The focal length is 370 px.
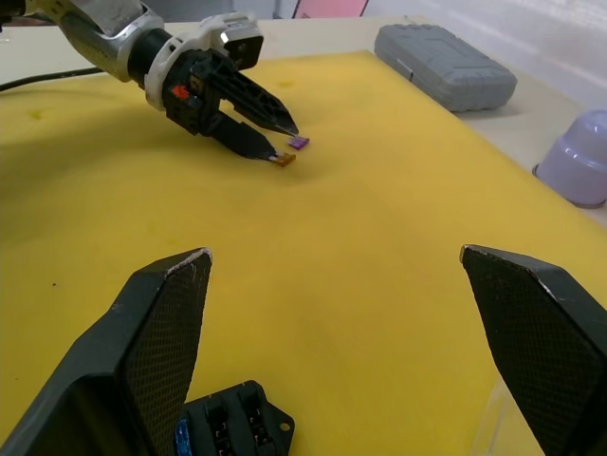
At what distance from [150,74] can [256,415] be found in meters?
0.25

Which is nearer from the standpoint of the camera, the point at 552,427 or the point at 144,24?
the point at 552,427

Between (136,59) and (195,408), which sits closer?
(195,408)

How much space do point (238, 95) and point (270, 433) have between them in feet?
0.76

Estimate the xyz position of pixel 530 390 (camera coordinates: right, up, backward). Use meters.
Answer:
(0.045, -0.031, -0.075)

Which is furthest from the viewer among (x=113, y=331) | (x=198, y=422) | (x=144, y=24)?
(x=144, y=24)

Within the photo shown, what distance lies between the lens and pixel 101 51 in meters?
0.29

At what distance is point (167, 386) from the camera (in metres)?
0.07

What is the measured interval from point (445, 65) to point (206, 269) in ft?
1.78

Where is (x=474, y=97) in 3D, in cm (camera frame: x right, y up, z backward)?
(24.1, 18.6, -53.0)

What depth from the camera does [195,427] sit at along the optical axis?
0.490 ft

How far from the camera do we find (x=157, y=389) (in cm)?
6.7

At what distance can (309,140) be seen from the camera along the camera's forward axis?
14.15 inches

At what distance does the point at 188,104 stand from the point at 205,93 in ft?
0.05

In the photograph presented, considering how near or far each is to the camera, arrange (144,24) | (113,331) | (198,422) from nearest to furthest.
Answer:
(113,331) < (198,422) < (144,24)

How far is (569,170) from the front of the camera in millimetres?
416

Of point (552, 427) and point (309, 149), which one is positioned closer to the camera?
point (552, 427)

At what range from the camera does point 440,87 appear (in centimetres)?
51.5

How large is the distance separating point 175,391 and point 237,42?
1.015 ft

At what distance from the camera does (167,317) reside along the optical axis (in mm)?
71

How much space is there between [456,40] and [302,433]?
645 mm

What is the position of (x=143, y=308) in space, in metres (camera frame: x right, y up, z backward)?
(-0.027, -0.013, -0.065)

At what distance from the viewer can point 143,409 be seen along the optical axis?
62 mm
